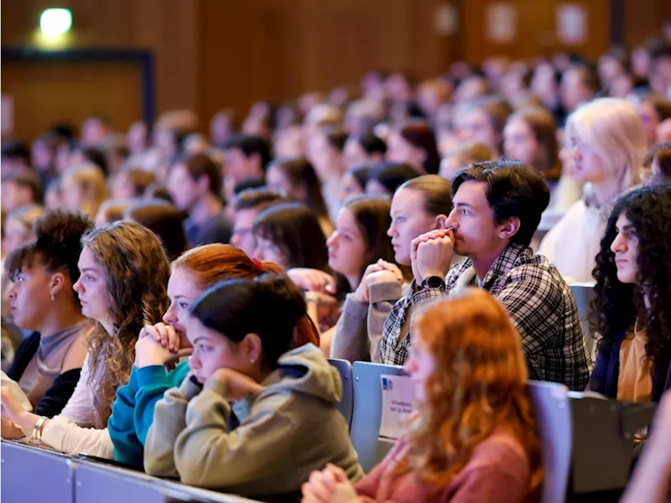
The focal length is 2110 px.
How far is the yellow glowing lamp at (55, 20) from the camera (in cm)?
2122.7
